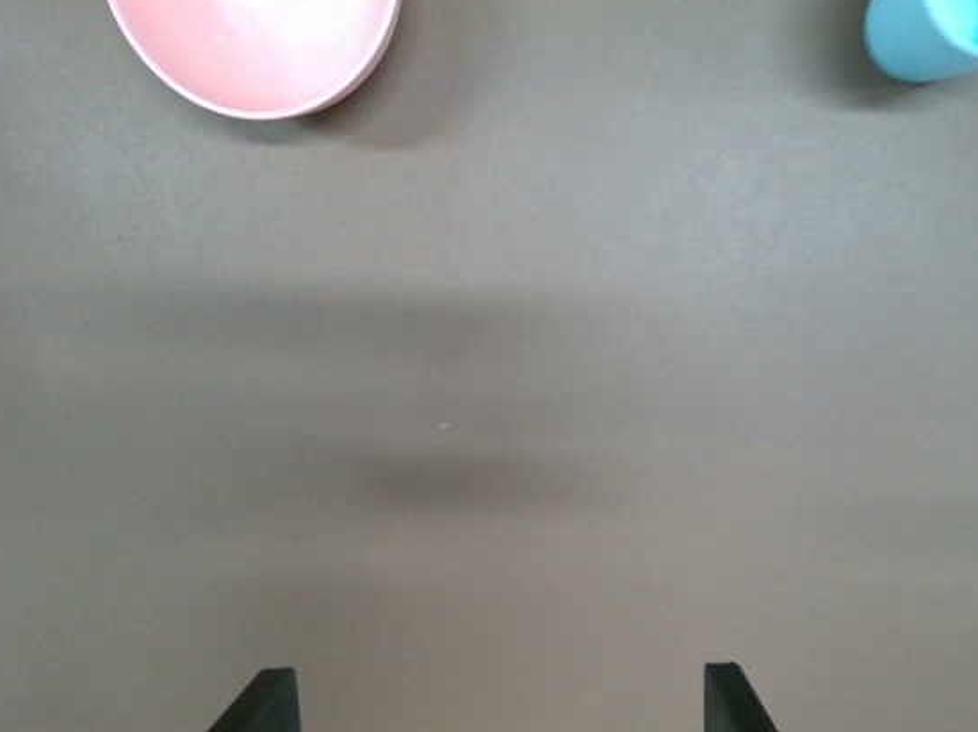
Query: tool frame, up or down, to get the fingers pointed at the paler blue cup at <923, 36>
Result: The gripper should go up.
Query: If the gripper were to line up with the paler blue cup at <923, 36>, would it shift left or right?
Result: Right, no doubt.
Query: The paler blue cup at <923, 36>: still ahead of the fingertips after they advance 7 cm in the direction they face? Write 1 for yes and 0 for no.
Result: 1
